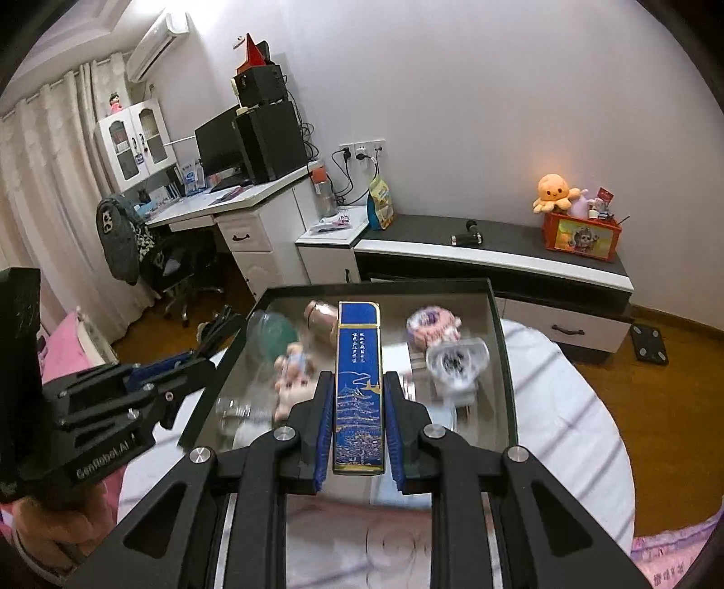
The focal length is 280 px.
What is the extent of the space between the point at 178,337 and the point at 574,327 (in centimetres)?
222.3

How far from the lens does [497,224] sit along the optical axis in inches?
43.37

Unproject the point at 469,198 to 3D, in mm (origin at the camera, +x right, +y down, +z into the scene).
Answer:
(516, -511, 1123)

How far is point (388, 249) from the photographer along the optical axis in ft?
3.578

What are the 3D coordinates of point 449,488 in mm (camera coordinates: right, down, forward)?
(22, 43, 55)

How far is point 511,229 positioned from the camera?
1047 millimetres

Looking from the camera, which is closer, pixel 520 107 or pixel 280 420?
pixel 280 420

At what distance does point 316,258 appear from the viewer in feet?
4.176

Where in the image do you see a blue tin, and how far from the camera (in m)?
(357, 390), 0.107 m

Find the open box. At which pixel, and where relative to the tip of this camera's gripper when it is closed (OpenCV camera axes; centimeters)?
[502,363], offset (12.4, 0.9, 8.6)

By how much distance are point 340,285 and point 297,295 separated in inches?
2.45

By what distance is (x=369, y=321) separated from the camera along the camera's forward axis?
0.418 ft

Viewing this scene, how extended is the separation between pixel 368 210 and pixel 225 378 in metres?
1.074

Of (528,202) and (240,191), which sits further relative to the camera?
(240,191)

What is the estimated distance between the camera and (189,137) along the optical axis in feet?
4.916

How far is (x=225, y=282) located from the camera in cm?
201.8

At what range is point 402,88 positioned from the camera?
902mm

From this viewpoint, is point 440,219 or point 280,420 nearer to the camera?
point 280,420

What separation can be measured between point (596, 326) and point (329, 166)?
1453 millimetres
